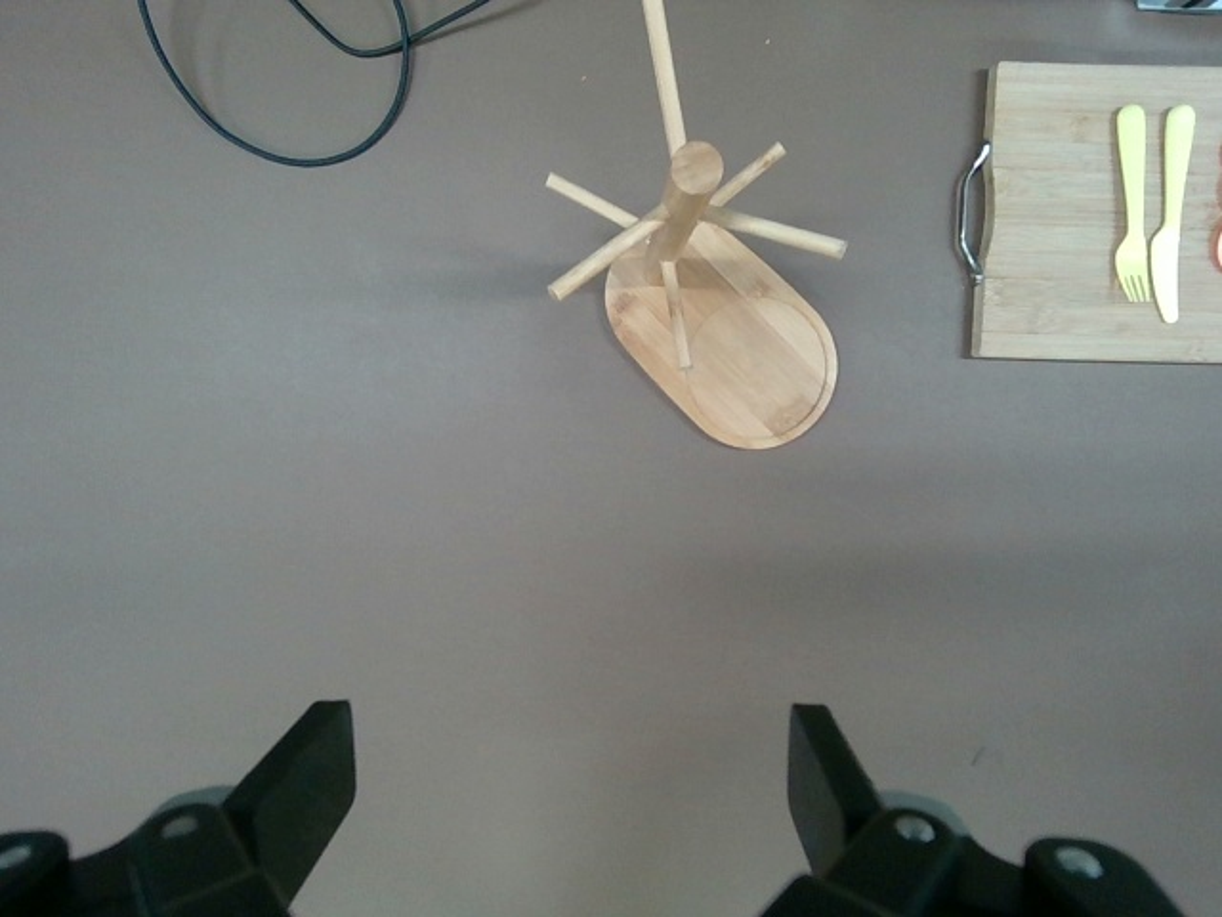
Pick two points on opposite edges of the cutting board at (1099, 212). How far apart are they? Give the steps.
Actual span ≈ 23.8 cm
Opposite edges: (1096, 360), (1102, 66)
Span in pixels = sqrt((1102 - 1096)^2 + (360 - 66)^2) = 294 px
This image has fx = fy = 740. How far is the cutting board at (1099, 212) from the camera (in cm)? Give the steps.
Distance = focal length * actual span / span in pixels = 740 * 23.8 / 294 = 59.9 cm
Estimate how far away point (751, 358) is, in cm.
62.3
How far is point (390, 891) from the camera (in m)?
0.675
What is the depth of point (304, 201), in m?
0.617
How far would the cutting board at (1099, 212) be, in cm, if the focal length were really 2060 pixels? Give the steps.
Distance = focal length * actual span / span in pixels = 2060 * 23.8 / 294 = 166.8 cm
